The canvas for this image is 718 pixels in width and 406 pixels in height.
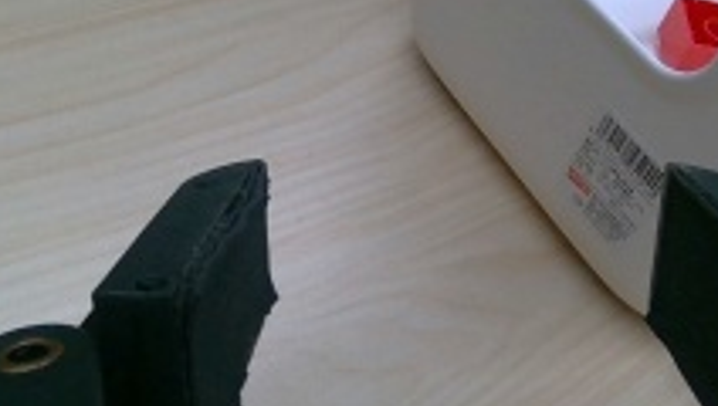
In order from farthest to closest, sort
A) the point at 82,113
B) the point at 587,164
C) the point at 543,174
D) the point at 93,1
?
1. the point at 93,1
2. the point at 82,113
3. the point at 543,174
4. the point at 587,164

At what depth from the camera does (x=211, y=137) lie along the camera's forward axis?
0.252m

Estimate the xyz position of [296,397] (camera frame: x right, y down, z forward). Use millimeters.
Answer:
(-17, 53, 204)

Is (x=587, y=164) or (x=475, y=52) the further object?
(x=475, y=52)

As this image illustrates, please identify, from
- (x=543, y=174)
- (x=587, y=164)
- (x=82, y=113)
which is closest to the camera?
(x=587, y=164)

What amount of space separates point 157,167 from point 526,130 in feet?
0.391

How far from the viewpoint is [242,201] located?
0.306ft

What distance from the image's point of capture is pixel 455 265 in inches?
9.19

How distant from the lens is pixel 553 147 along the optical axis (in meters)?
0.216

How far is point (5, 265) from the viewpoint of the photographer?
8.55 inches

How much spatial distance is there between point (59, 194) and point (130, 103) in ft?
0.139

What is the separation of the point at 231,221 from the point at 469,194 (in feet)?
0.556

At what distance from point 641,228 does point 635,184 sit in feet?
0.044

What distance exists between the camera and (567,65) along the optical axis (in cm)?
19.7

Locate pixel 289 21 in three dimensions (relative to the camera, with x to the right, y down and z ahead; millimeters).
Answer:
(-27, -71, 289)

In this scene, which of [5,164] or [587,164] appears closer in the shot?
[587,164]

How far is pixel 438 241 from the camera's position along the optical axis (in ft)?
0.780

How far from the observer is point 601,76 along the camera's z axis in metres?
0.186

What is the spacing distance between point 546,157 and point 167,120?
127mm

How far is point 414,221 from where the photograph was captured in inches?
9.50

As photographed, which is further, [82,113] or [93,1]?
[93,1]

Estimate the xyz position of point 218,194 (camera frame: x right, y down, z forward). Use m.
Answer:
(-0.017, -0.001, 0.093)
